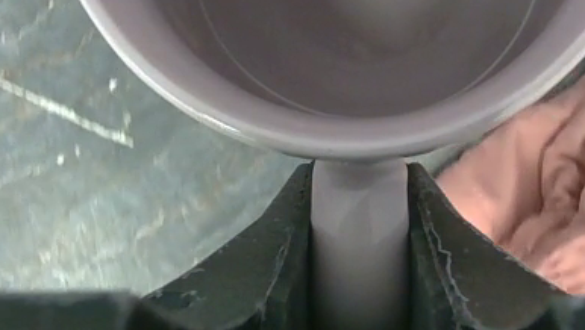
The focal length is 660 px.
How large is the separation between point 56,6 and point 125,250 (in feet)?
0.32

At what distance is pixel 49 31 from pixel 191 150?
0.233ft

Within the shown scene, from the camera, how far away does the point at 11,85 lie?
0.26m

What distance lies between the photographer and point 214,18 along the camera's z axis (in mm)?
133

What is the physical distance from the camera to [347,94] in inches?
5.31

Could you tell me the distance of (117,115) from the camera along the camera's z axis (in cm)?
26.2

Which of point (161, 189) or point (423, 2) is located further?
point (161, 189)

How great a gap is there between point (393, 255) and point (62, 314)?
0.08 metres

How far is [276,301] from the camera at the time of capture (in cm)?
7.6

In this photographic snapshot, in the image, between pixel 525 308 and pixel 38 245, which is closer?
pixel 525 308

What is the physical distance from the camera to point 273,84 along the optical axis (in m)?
0.13

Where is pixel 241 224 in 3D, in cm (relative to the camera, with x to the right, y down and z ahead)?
(-1.9, 2.3, 26.5)

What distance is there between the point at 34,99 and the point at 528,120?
192 mm

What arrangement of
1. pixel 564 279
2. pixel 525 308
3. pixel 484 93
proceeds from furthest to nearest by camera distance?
pixel 564 279 > pixel 484 93 > pixel 525 308

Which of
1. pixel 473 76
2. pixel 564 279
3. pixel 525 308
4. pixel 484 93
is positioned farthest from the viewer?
pixel 564 279

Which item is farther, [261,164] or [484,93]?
[261,164]

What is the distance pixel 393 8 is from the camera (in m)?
0.14

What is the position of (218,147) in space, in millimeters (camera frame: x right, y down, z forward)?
(-28, -7, 262)

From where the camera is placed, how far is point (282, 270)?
0.288 ft

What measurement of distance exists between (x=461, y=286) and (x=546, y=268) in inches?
5.97

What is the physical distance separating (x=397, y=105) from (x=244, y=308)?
68mm

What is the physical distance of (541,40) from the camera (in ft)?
0.31

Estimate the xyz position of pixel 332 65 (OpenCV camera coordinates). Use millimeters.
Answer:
(9, -21, 139)
